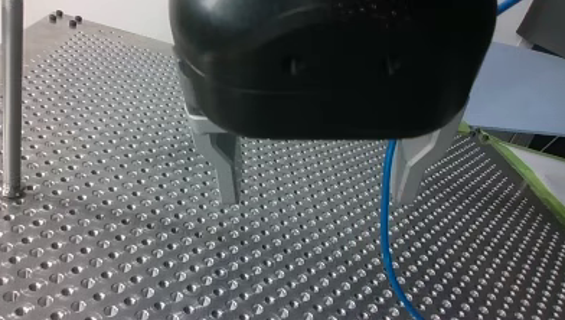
### the depth at pixel x=322, y=268, in inches? Digits only.
15.2

### Work out how far pixel x=212, y=234 is from the camera's viewpoint. [inches] Digits only.
15.0

### What's the 3D distance pixel x=322, y=268 to pixel x=15, y=131, in inches? Digits only.
10.5

### Need depth of pixel x=81, y=32 from the camera. [inches] Digits only.
27.2

### What's the depth of pixel x=193, y=147 in this frame, in inches? Digits only.
19.6

### Which is nearer in depth, pixel x=107, y=55 or pixel x=15, y=131?
pixel x=15, y=131

